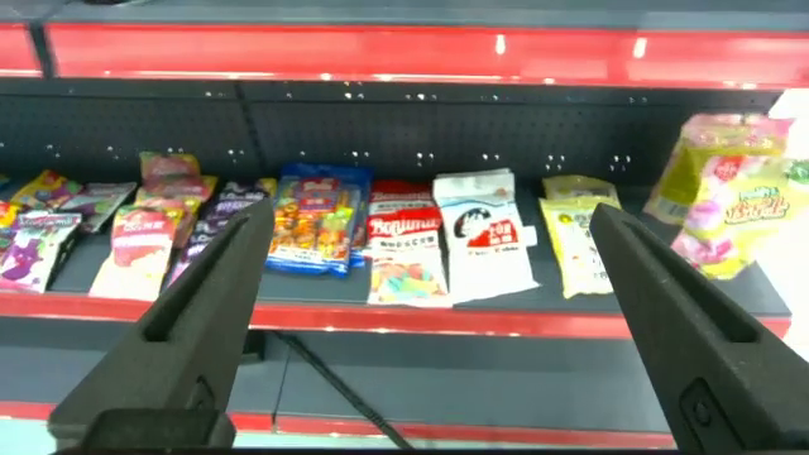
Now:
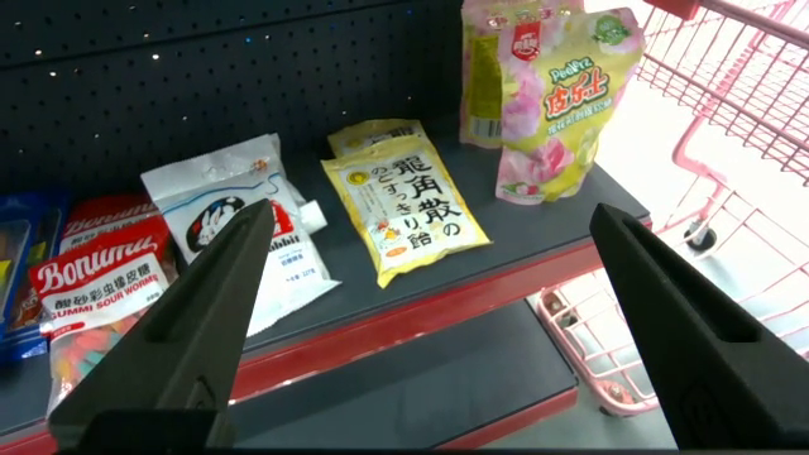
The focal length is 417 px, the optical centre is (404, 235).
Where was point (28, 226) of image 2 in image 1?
[358, 190]
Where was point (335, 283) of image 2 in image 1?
[537, 284]
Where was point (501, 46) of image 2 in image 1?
[706, 167]
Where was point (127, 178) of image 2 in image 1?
[408, 173]
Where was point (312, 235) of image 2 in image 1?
[527, 248]
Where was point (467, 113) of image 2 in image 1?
[657, 192]
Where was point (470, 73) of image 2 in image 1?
[672, 168]
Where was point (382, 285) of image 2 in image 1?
[566, 296]
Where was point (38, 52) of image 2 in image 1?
[406, 96]
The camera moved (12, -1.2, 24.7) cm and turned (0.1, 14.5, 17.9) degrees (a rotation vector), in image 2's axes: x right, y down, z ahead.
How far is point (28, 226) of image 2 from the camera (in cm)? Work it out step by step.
Same point in image 1: (358, 190)
Lens distortion: small
Corrected for the turn = (358, 190) rotated by (-0.1, -14.5, -17.9) degrees = (235, 222)
Parallax in x = 235 − 28 = 207 px
Pixels from centre = 235 − 404 = -169 px
Depth = (focal length × move right − pixels from centre × move ahead) ÷ parallax = (417 × 12 − (-169) × 24.7) ÷ 207 = (5004 − (-4174.3)) ÷ 207 = 9178.3 ÷ 207 = 44.3 cm
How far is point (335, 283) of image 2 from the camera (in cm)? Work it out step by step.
Same point in image 1: (537, 284)
Lens distortion: small
Corrected for the turn = (537, 284) rotated by (-0.1, -14.5, -17.9) degrees = (437, 257)
Parallax in x = 437 − 335 = 102 px
Pixels from centre = 437 − 404 = 33 px
Depth = (focal length × move right − pixels from centre × move ahead) ÷ parallax = (417 × 12 − 33 × 24.7) ÷ 102 = (5004 − 815.1) ÷ 102 = 4188.9 ÷ 102 = 41.1 cm
